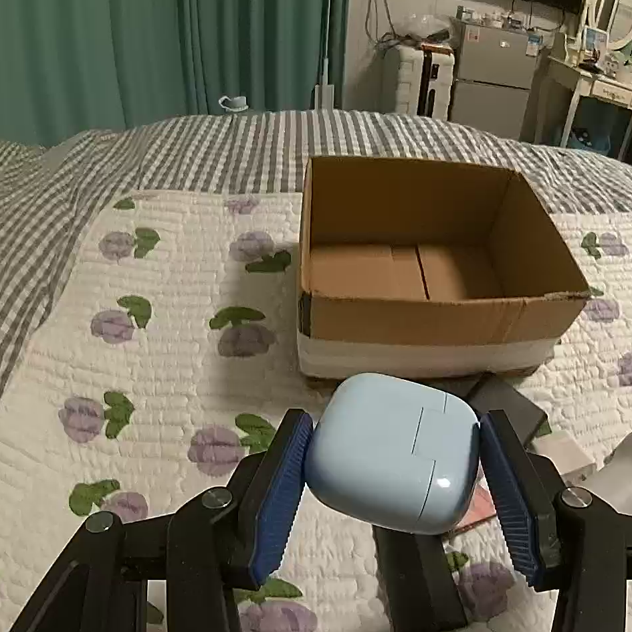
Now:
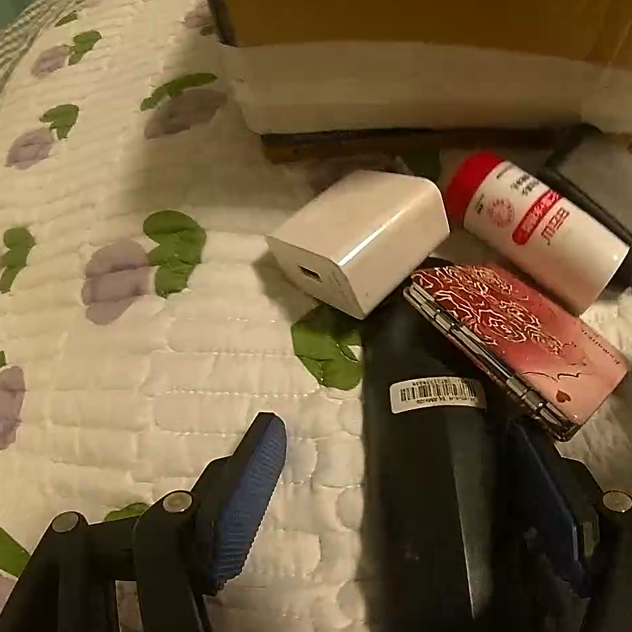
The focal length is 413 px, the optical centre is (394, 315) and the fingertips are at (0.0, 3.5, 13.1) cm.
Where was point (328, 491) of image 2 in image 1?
[359, 559]
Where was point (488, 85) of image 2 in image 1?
[437, 360]
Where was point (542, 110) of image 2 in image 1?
[466, 367]
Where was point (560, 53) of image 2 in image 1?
[474, 343]
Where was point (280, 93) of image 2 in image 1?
[326, 360]
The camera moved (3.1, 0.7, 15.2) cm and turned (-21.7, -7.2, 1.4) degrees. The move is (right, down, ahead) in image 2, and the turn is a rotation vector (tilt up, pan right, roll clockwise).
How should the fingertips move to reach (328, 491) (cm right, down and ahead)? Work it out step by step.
Same point in image 1: (359, 559)
Lens distortion: too large to triangulate
Depth ≈ 11.1 cm
Right of the camera ≈ -1.9 cm
Down from the camera ≈ 5.1 cm
From the fingertips = (right, down, depth) − fingertips = (-1.9, 5.1, 11.1) − (0.0, 3.5, 13.1) = (-1.9, 1.6, -2.0) cm
Between the fingers? maybe
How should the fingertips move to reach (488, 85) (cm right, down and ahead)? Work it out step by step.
Same point in image 1: (437, 360)
Lens distortion: too large to triangulate
Depth ≈ 14.0 cm
Right of the camera ≈ 3.7 cm
Down from the camera ≈ -9.0 cm
From the fingertips = (right, down, depth) − fingertips = (3.7, -9.0, 14.0) − (0.0, 3.5, 13.1) = (3.7, -12.5, 0.9) cm
Between the fingers? no
